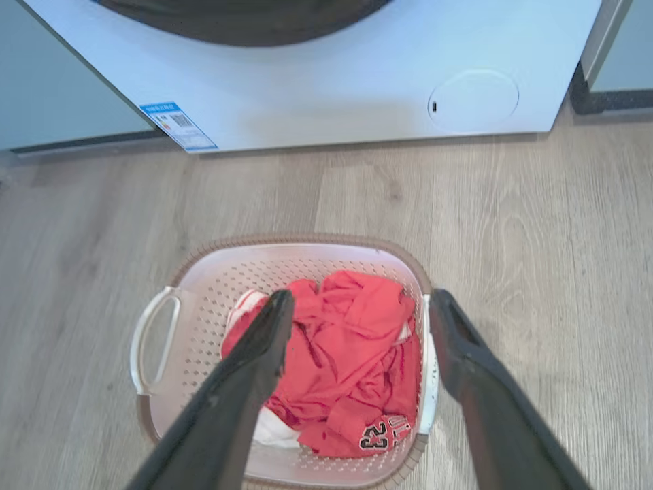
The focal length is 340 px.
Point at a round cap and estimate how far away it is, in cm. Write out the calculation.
Position in the image: (474, 101)
Opposite edges: (430, 100), (518, 100)
Span in pixels = 518 - 430 = 88 px
Actual span ≈ 11.0 cm
Depth = focal length × actual span / span in pixels = 340 × 11.0 / 88 = 42.5 cm
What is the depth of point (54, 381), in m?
0.540
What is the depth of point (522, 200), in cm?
47.4
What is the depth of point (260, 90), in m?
0.445
